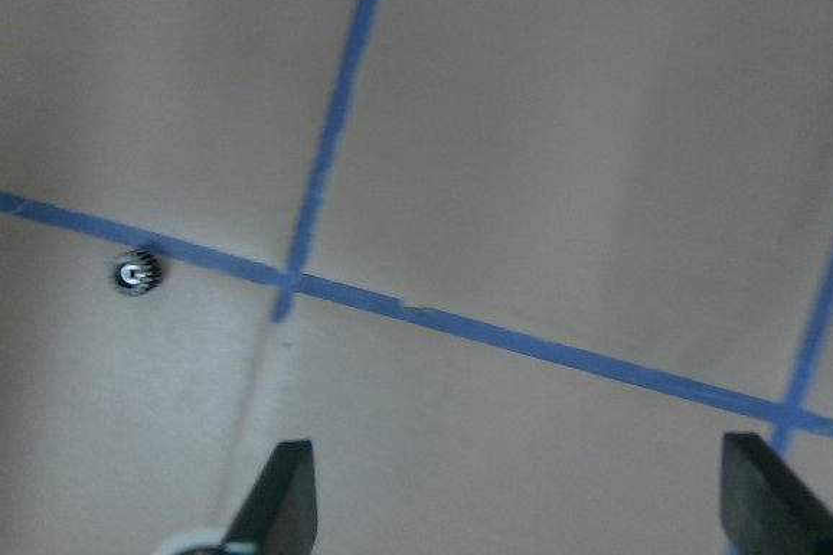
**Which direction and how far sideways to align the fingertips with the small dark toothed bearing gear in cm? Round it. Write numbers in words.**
Left: seventeen centimetres

